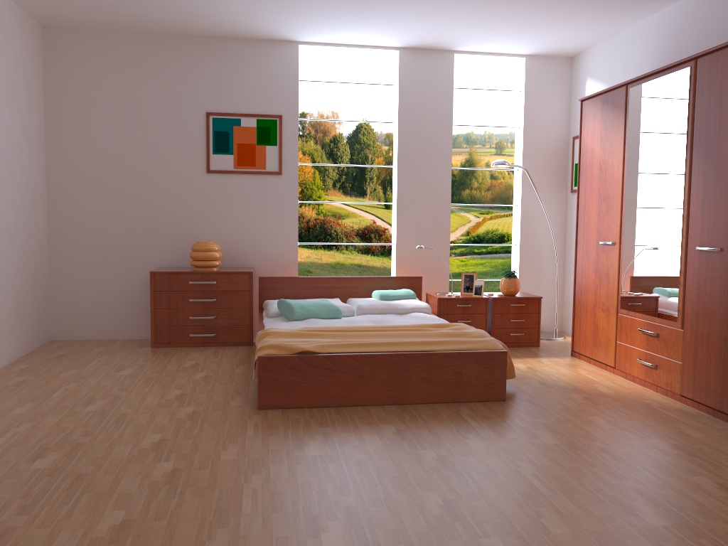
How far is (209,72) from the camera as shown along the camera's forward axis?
538 centimetres

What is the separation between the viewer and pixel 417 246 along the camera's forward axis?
17.4 ft

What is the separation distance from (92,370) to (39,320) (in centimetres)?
113

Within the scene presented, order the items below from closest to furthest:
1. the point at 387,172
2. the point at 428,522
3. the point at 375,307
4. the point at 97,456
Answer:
the point at 428,522 → the point at 97,456 → the point at 375,307 → the point at 387,172

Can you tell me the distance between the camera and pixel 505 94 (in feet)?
25.1

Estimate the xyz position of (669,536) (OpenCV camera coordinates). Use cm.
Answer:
(101, 87, 209)

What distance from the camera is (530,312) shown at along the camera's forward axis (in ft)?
17.3

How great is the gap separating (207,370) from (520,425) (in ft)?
7.15

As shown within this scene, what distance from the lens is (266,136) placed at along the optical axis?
18.0 feet

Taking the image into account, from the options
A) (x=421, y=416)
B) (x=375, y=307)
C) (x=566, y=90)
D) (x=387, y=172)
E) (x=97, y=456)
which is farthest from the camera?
(x=387, y=172)

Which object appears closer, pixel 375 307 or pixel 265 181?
pixel 375 307

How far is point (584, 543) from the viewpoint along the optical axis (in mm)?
2034

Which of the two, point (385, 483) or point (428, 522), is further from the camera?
point (385, 483)

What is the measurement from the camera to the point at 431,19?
191 inches

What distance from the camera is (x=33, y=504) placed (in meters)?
2.27

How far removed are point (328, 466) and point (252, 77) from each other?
3.84m

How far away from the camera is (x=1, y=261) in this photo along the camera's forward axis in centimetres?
434

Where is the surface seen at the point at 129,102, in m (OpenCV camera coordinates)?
(-1.97, -1.43, 5.30)

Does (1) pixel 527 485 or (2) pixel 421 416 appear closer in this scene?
(1) pixel 527 485

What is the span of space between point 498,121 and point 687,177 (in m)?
4.27

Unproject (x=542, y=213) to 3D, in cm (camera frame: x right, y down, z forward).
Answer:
(169, -56, 597)

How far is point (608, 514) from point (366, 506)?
0.86 metres

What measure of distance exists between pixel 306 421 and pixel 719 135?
8.73 ft
